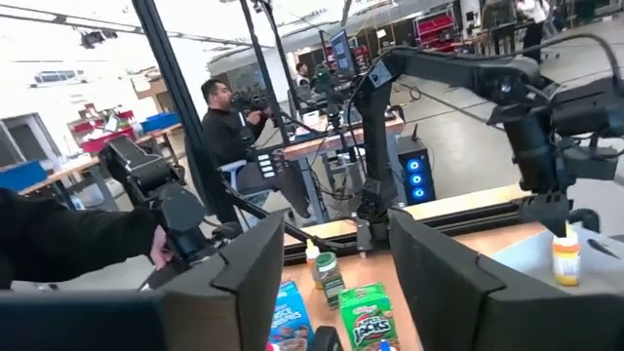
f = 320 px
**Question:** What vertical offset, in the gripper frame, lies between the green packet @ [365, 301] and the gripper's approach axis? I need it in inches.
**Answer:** Down by 11 inches.

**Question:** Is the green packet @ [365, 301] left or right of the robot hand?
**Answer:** Right.

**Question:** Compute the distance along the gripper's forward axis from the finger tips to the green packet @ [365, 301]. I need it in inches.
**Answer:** 11 inches.

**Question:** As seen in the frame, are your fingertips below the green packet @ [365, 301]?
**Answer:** No.

